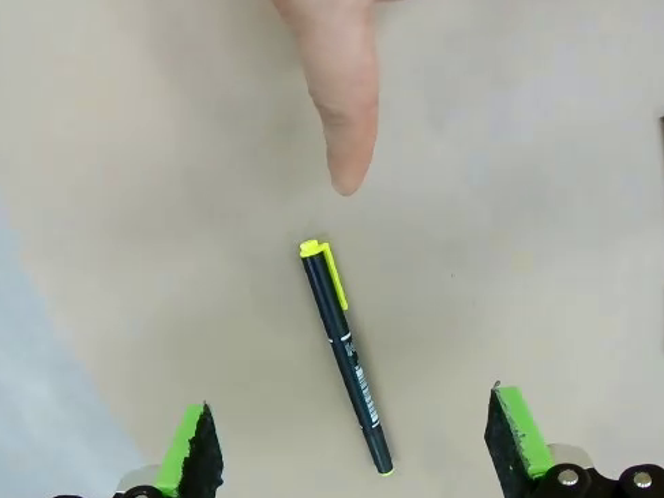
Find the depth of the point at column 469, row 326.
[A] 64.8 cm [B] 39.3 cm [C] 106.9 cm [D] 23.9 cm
[D]
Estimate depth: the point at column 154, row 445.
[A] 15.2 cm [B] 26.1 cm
[B]
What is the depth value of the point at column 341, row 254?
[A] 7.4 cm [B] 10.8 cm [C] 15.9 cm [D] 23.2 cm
[D]
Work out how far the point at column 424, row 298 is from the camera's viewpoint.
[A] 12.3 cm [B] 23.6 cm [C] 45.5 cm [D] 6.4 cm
[B]
